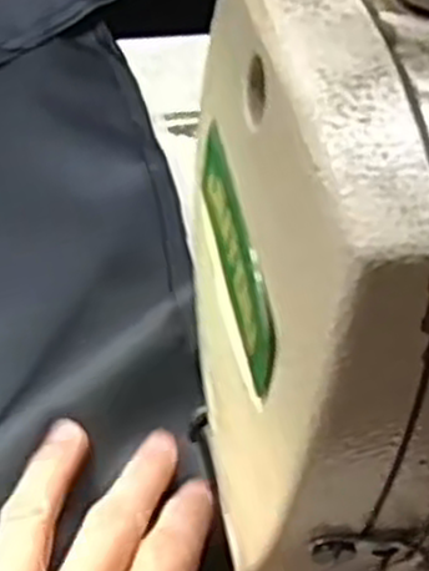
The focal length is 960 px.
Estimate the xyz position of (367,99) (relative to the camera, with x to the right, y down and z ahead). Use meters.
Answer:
(0.021, -0.025, 0.132)

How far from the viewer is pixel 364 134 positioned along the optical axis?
129 mm

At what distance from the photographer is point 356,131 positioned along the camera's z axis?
129 mm

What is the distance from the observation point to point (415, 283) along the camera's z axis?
0.126 m

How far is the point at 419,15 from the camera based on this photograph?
0.478ft

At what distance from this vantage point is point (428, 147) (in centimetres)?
12.8

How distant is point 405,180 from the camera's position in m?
0.126

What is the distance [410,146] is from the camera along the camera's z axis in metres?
0.128

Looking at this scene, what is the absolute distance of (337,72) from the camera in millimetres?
135

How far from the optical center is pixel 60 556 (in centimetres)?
29.5
